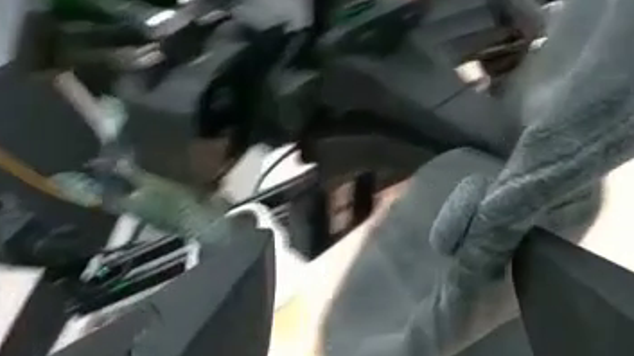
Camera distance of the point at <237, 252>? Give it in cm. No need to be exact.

9 cm

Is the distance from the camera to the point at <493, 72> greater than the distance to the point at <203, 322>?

yes

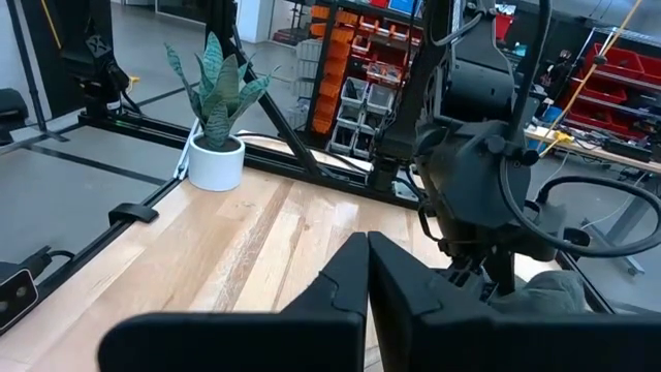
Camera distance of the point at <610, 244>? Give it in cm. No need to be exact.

261 cm

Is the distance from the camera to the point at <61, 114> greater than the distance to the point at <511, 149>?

yes

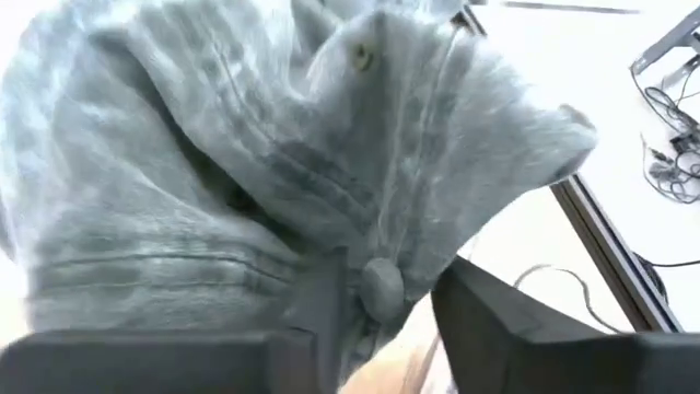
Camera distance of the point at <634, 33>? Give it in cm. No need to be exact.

247 cm

